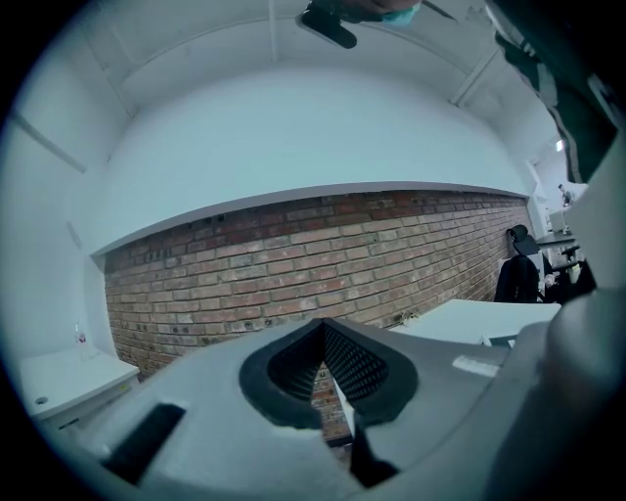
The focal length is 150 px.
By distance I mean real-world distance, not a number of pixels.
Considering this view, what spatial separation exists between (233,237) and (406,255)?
86.3 cm

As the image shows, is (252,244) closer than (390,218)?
Yes

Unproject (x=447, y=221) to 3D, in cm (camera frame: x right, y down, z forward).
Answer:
(85.1, -17.8, 76.6)

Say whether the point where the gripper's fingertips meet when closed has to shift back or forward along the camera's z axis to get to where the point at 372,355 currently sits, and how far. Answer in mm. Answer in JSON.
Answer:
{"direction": "back", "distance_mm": 49}

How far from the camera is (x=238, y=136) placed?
1.906 ft

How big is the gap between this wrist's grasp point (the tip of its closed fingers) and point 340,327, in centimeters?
2.0

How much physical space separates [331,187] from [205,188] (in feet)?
1.78

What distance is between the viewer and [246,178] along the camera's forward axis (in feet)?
1.79

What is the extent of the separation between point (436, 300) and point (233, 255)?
1.08 meters

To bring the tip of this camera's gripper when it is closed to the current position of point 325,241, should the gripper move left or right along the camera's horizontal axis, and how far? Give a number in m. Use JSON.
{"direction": "right", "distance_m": 0.032}

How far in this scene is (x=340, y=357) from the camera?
83mm

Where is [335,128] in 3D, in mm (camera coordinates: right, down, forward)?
(95, -620, 633)

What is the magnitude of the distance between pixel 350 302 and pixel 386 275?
8.71 inches

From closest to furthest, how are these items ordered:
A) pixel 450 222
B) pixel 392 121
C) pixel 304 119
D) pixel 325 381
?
pixel 325 381 → pixel 304 119 → pixel 392 121 → pixel 450 222

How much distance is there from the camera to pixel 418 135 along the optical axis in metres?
0.70

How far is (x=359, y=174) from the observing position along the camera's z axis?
1.949 feet

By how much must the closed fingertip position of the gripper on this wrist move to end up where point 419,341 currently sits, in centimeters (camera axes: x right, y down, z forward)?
(4.9, -0.2, -4.6)

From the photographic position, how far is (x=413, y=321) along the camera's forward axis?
0.57 meters

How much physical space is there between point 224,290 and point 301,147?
0.74 m

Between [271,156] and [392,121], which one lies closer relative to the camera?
[271,156]

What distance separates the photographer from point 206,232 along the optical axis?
0.63 m

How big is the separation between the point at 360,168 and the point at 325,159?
0.16 m

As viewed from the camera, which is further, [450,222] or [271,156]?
[450,222]

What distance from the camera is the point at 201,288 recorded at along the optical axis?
58.3 cm

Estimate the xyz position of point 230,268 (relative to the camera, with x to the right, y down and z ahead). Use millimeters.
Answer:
(-393, 90, 615)

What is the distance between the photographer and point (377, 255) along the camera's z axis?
0.68 m

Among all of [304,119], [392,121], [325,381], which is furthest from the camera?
[392,121]
